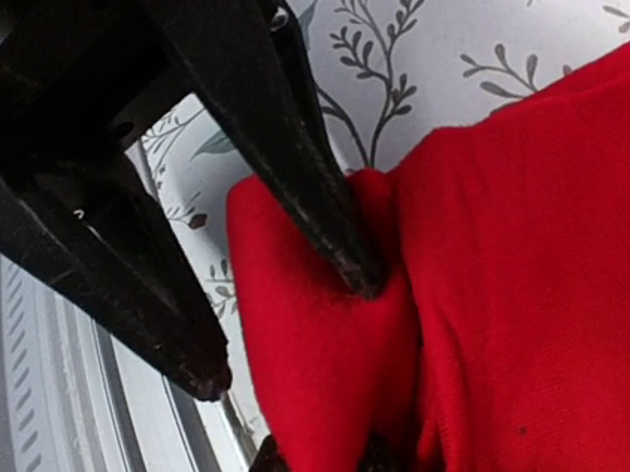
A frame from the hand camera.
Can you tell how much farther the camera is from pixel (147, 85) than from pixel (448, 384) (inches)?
1.2
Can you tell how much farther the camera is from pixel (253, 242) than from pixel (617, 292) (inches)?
0.9
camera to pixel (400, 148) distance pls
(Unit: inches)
5.0
